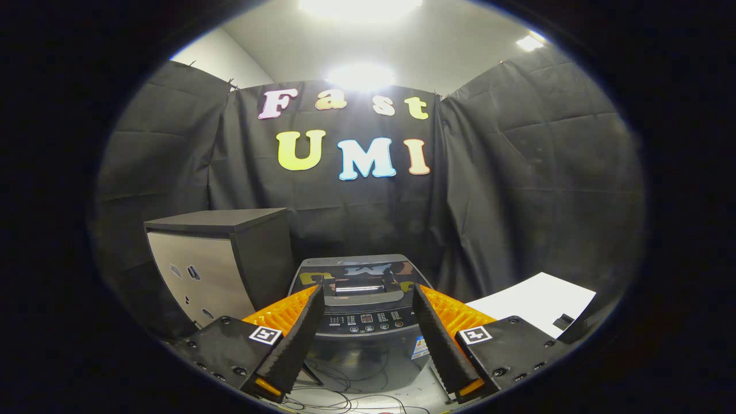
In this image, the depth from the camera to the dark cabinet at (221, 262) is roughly 0.254 m.
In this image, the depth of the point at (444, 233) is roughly 1.258 m.
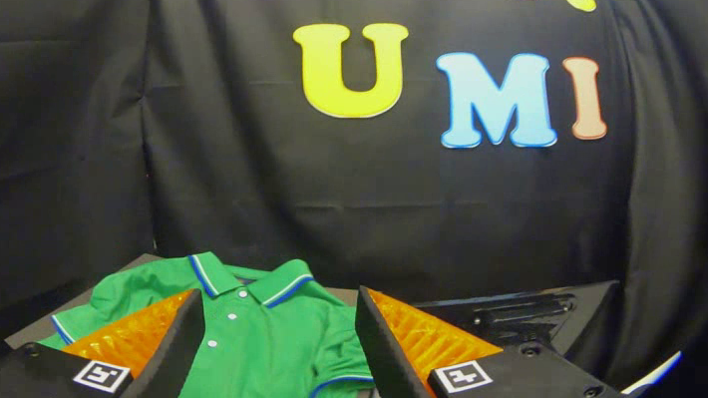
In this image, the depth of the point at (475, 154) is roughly 0.868 m.
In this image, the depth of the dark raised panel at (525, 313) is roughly 0.379 m.
